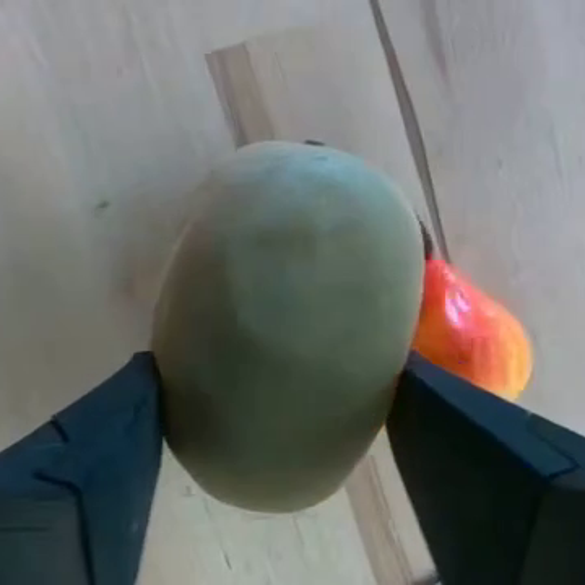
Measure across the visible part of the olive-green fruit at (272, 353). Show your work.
Physical size ≈ 6.5 cm
Edges: (224, 500), (340, 152)
Apparent size = sqrt((340 - 224)^2 + (500 - 152)^2) = 367 px
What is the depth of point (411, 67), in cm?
13.3
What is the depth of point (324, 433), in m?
0.09
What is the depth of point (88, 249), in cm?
12.3
